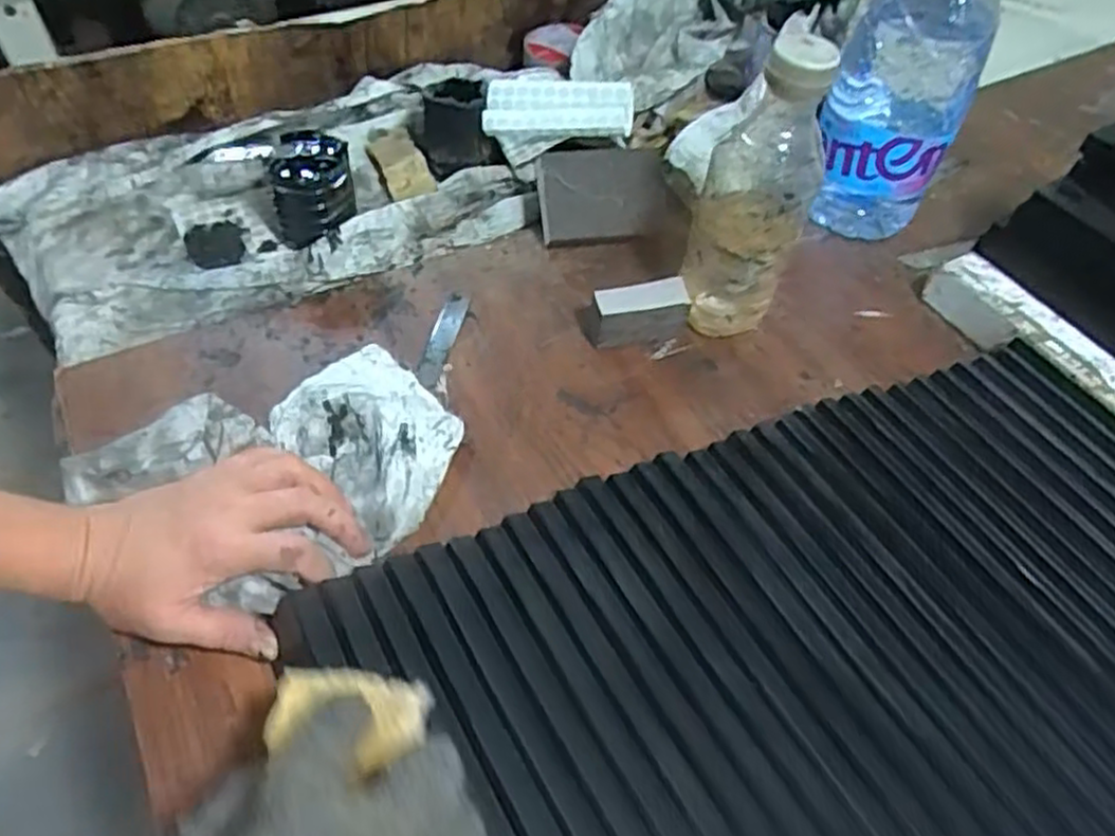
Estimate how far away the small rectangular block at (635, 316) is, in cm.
57.8
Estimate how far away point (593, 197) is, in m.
0.617
